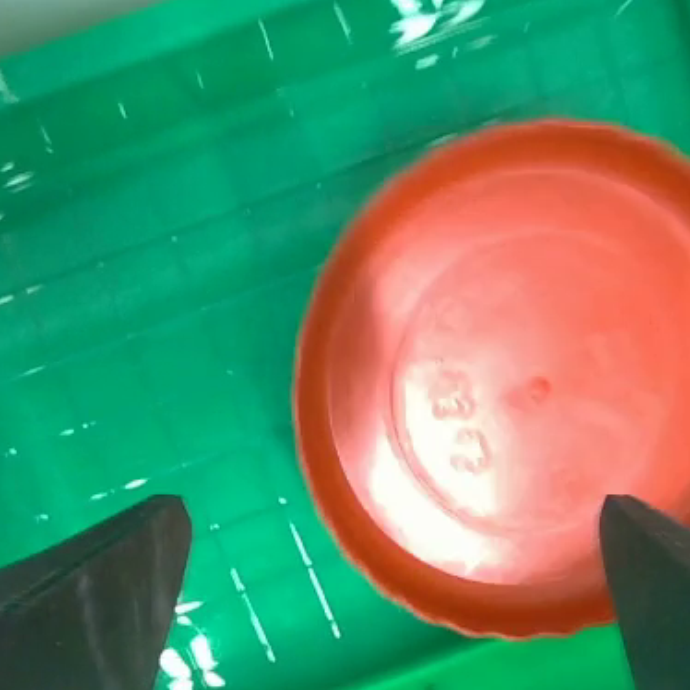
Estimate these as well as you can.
[request] So how far away from us is the plastic bin at pixel [78, 235] in this picture, in inches? Leave out the unit.
[reply] 9.6
[request] which way to nudge the arm for the plastic bin at pixel [78, 235], left or right
[reply] left
